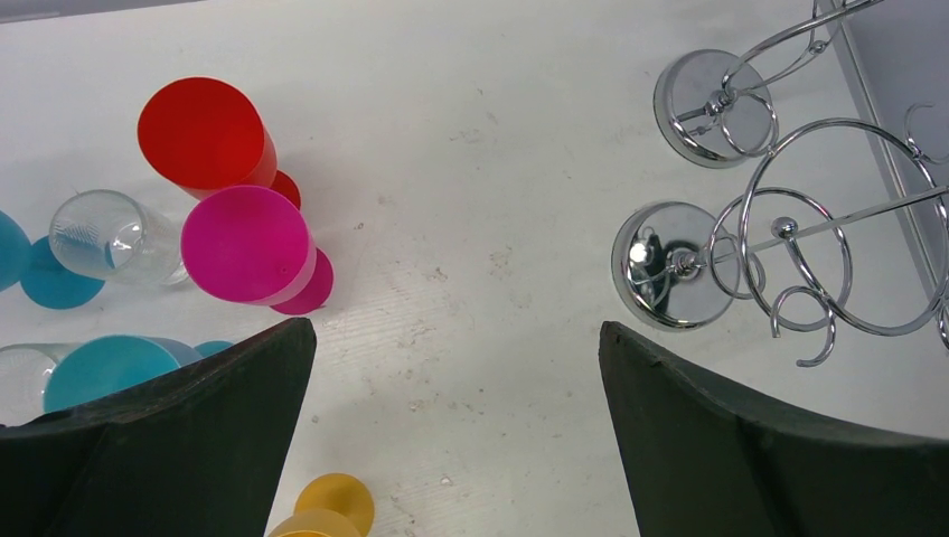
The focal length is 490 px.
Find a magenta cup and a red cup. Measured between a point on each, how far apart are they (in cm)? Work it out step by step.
Magenta cup: at (255, 262), depth ≈ 33.2 cm
Red cup: at (206, 144), depth ≈ 34.0 cm
Difference in the image plane ≈ 9.2 cm
Depth difference = 34.0 − 33.2 = 0.8 cm
Total distance = √(difference in the image plane² + depth difference²) = √(9.2² + 0.8²) = 9.2 cm
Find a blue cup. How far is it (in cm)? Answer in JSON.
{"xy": [116, 363], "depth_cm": 31.1}
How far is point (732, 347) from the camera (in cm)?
54.6
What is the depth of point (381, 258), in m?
0.504
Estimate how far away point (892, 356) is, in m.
0.574
